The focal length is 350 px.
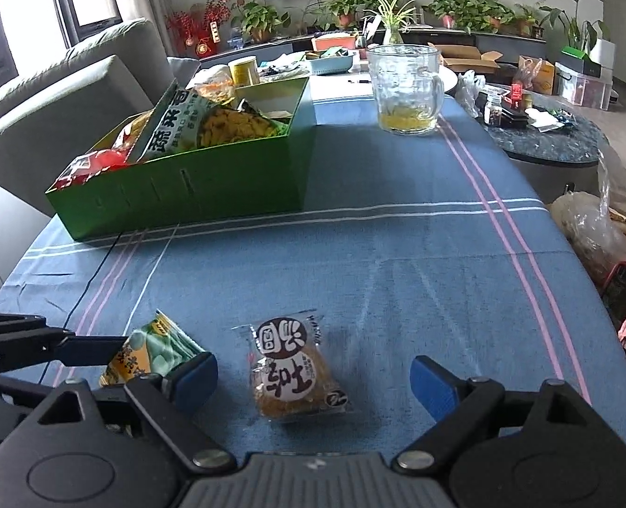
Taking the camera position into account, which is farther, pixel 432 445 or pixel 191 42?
pixel 191 42

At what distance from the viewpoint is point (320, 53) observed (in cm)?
110.0

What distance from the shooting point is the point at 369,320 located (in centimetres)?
19.1

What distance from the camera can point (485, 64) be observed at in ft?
5.991

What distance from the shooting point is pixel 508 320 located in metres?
0.172

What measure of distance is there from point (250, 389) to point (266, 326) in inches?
1.46

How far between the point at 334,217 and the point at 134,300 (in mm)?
166

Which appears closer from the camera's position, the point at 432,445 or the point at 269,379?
the point at 432,445

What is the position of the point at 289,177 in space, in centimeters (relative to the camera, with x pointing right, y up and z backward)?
(-1.8, 5.9, -26.2)

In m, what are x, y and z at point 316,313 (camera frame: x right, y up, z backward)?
(0.002, -0.035, -0.202)

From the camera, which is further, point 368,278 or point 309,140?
point 309,140

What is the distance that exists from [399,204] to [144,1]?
245.2cm

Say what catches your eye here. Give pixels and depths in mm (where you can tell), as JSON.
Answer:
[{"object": "clear brown cake packet", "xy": [293, 371]}, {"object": "green snack box", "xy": [197, 175], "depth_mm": 265}]

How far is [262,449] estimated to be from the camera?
14.3cm

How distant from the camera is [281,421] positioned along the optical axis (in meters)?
0.152

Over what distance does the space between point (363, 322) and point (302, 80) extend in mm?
322

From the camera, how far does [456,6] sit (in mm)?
1850

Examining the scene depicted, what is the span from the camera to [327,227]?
26.1 centimetres
